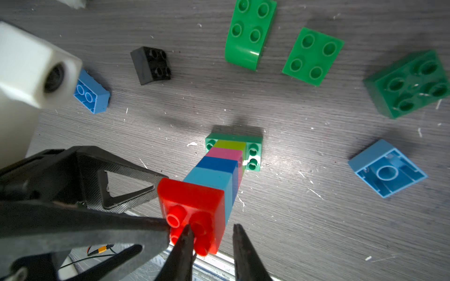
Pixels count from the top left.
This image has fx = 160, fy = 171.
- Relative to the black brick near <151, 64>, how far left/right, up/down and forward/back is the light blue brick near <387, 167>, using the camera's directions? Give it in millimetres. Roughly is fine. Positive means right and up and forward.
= 213, -96, -32
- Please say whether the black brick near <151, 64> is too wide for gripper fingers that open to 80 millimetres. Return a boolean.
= false
